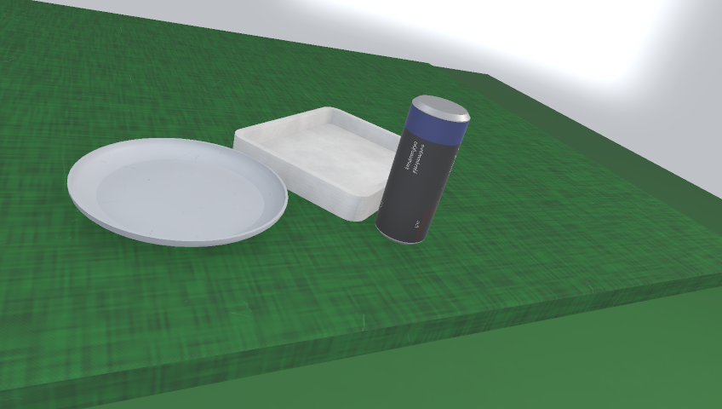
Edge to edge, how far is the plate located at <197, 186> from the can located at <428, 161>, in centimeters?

About 8.9 cm

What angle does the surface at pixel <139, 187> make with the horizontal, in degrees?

About 0 degrees

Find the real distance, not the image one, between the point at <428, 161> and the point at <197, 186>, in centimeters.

About 21.6 cm

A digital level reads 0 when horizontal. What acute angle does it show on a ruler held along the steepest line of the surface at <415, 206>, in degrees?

About 90 degrees

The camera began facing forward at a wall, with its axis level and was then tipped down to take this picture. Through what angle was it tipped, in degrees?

About 28 degrees

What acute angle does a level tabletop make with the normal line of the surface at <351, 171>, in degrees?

About 90 degrees

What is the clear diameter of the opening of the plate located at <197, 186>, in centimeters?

About 17.6 cm

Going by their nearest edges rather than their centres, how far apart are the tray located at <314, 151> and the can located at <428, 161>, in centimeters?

About 0.9 cm

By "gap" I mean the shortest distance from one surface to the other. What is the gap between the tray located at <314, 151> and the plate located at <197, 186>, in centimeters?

About 0.5 cm

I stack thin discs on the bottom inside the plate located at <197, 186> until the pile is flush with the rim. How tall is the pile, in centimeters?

About 1.4 cm

